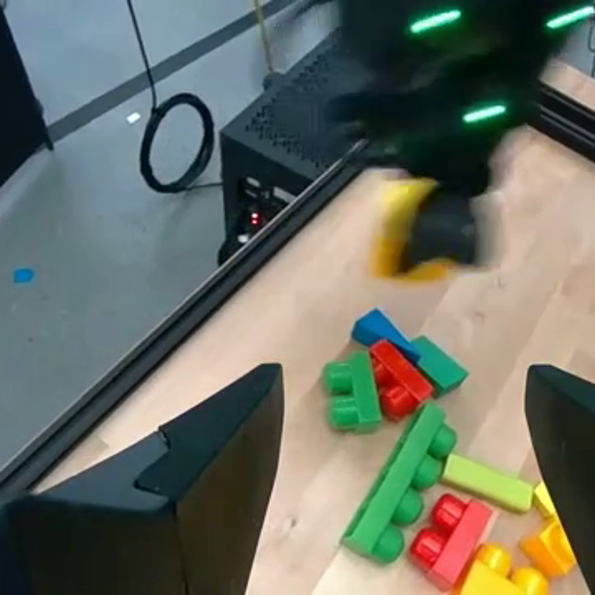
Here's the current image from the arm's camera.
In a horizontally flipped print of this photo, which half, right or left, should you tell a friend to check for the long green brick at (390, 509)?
left
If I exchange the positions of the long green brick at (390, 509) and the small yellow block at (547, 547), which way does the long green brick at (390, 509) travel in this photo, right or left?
right
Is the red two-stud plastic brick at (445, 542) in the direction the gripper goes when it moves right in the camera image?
yes
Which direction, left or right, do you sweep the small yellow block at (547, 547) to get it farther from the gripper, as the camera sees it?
right
